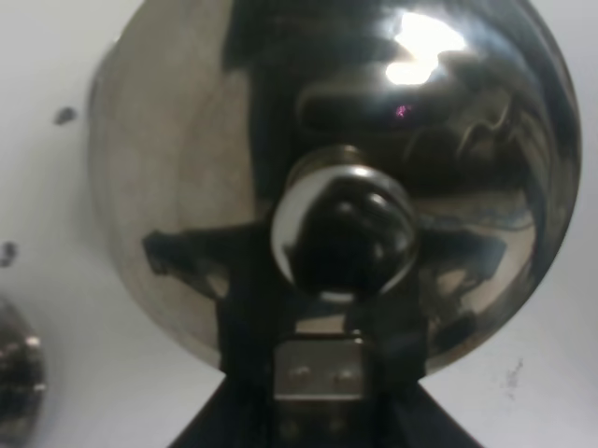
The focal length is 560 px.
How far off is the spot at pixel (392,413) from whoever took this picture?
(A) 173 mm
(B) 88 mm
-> (B)
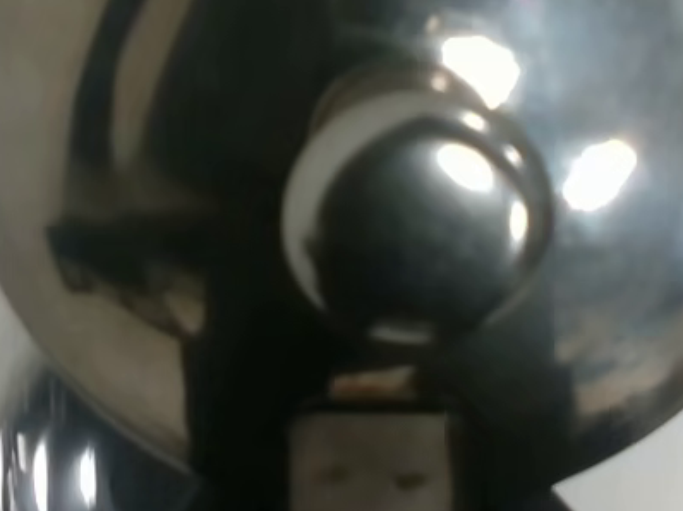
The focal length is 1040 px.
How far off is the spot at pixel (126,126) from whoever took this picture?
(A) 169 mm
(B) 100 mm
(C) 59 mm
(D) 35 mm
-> (B)
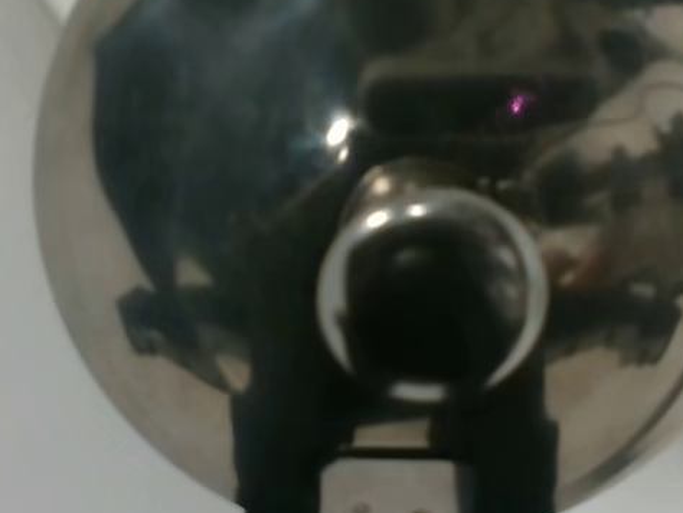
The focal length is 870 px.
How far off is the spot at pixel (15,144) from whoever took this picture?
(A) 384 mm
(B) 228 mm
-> (A)
